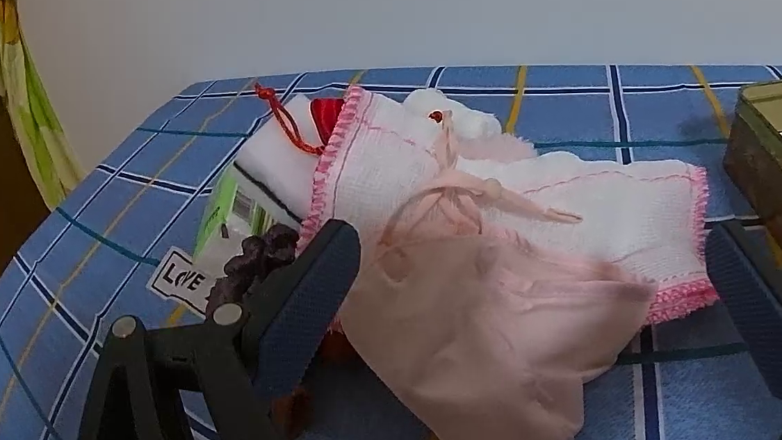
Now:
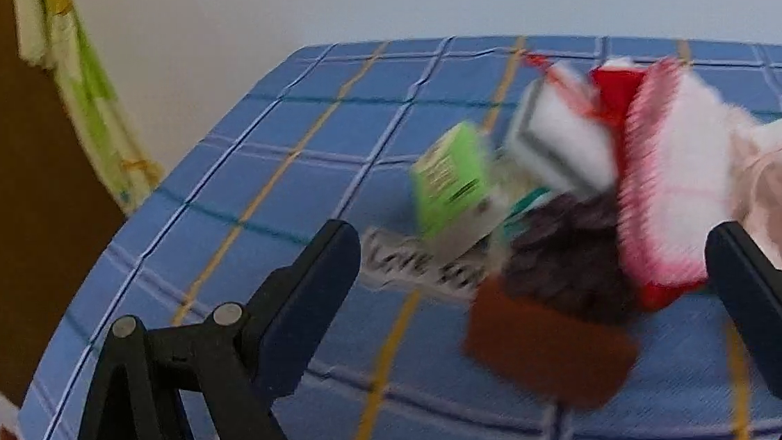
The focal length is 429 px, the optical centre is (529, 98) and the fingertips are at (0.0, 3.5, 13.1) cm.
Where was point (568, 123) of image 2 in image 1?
[279, 157]
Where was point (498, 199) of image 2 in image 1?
[234, 226]
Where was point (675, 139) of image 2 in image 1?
[349, 173]
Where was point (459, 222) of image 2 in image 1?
[211, 246]
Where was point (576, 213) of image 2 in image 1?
[275, 242]
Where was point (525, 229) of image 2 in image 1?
[238, 255]
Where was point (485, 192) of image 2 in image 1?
[223, 220]
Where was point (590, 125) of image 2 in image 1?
[299, 158]
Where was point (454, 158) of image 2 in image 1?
[218, 189]
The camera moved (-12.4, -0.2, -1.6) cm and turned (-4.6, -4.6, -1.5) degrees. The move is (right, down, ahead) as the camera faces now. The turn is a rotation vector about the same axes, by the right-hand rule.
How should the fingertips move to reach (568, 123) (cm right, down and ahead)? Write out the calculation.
Same point in image 1: (279, 157)
Lens distortion: too large to triangulate
Depth: about 20.4 cm
Right of the camera = (x - centre x) * depth / focal length = (568 - 529) * 20.4 / 429 = 1.9 cm
Down from the camera = (y - centre y) * depth / focal length = (123 - 98) * 20.4 / 429 = 1.2 cm
Offset = (right, down, depth) - fingertips = (1.9, 1.2, 20.4) - (0.0, 3.5, 13.1) = (1.9, -2.3, 7.3) cm
Would the fingertips close on that exact spot? no
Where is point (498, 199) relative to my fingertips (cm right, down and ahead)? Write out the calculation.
Same point in image 1: (234, 226)
Lens distortion: too large to triangulate
Depth: about 20.7 cm
Right of the camera: about -1.6 cm
Down from the camera: about 5.0 cm
Offset = (right, down, depth) - fingertips = (-1.6, 5.0, 20.7) - (0.0, 3.5, 13.1) = (-1.6, 1.5, 7.6) cm
Would the fingertips close on that exact spot? no
